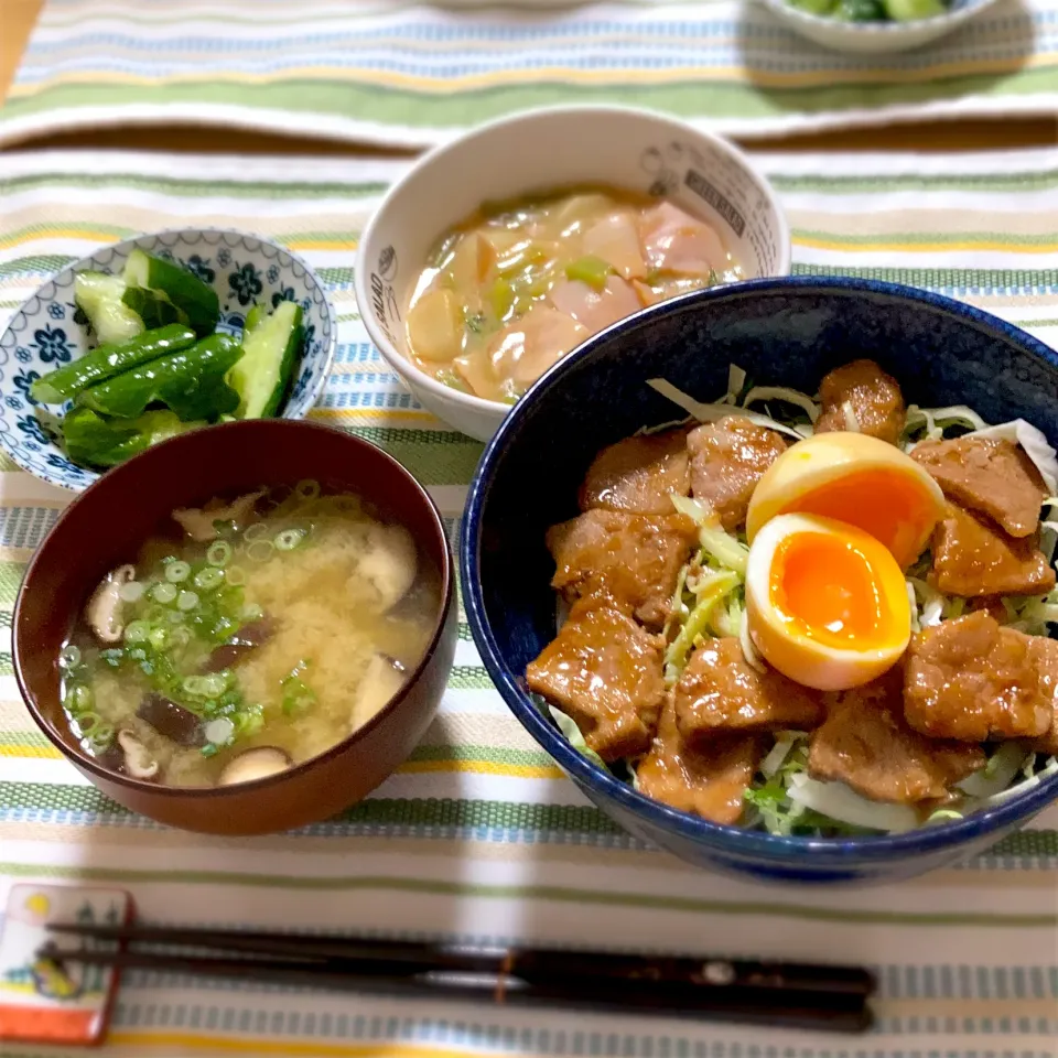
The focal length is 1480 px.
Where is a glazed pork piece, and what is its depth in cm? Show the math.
Pixel: (885, 747)
Edge pixels: (823, 723), (967, 776)
Span in the image = √((967 - 823)² + (776 - 723)²) = 153 px
Physical span ≈ 3.8 cm
Depth = focal length × physical span / span in the image = 1480 × 3.8 / 153 = 36.8 cm
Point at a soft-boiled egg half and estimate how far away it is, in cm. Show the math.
Pixel: (852, 490)
Edge pixels: (764, 475), (942, 506)
Span in the image = √((942 - 764)² + (506 - 475)²) = 181 px
Physical span ≈ 4.7 cm
Depth = focal length × physical span / span in the image = 1480 × 4.7 / 181 = 38.4 cm
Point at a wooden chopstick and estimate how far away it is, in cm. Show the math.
Pixel: (504, 976)
Edge pixels: (47, 950), (867, 996)
Span in the image = √((867 - 47)² + (996 - 950)²) = 821 px
Physical span ≈ 20.8 cm
Depth = focal length × physical span / span in the image = 1480 × 20.8 / 821 = 37.5 cm
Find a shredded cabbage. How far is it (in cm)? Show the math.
Pixel: (715, 409)
Edge pixels: (647, 384), (802, 435)
Span in the image = √((802 - 647)² + (435 - 384)²) = 163 px
Physical span ≈ 4.7 cm
Depth = focal length × physical span / span in the image = 1480 × 4.7 / 163 = 42.7 cm
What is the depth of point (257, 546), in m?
0.431
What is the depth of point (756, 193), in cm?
47.7
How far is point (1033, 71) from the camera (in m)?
0.568
